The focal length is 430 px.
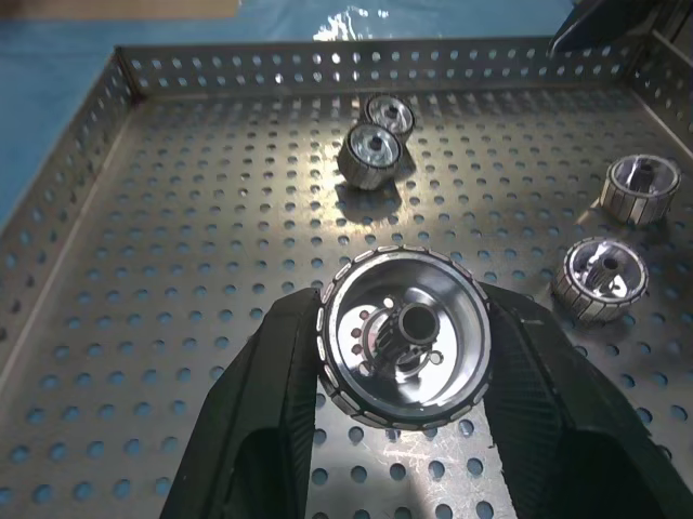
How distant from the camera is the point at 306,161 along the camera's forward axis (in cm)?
26.6

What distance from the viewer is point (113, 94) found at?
0.280 m

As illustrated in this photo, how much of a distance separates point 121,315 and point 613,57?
0.369 meters

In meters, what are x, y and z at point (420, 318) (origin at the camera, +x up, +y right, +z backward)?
(-0.011, 0.015, -0.085)

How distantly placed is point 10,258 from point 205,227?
3.43 inches

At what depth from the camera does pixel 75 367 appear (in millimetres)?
180

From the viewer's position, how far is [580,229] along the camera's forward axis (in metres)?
0.230

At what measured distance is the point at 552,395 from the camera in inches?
2.54

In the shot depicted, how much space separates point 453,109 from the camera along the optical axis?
300 millimetres

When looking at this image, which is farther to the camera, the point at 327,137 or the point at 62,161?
the point at 327,137

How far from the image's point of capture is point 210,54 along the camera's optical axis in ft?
0.993

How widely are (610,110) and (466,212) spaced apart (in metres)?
0.160

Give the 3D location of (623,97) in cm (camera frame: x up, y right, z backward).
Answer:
(12.6, 20.8, -31.1)

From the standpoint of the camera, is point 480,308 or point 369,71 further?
point 369,71

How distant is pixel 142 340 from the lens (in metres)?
0.188

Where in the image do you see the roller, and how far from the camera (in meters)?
[402,333], 0.082 meters

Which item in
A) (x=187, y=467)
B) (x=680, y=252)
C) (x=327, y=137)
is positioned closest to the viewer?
(x=187, y=467)

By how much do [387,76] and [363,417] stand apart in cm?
28.0
